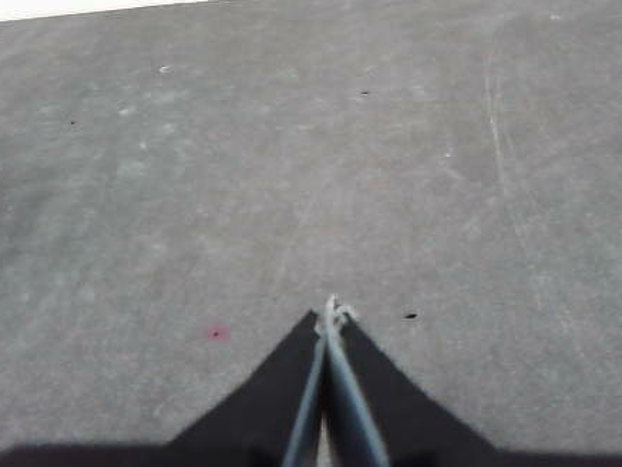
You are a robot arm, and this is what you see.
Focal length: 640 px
the depth at point [61, 375], in cm? Leave out the unit. 29.1
For point [336, 154] and point [76, 313], how much farther from the camera is the first, in cm? Leave out the unit. 9.8
At what distance from the camera does point [618, 258] appear, in cm? Leave out the unit. 31.0
what is the distance from camera to point [10, 182] minus the distance to point [356, 215]
I need it in cm. Leave out the unit. 6.9
Tell me how far into the scene point [604, 4] sits, measured from the camera. I need it in cm. Leave out the unit. 59.2
Report the point-to-point distance between point [356, 215] and point [10, 182]. I need it in cm. Leave out the unit. 23.6
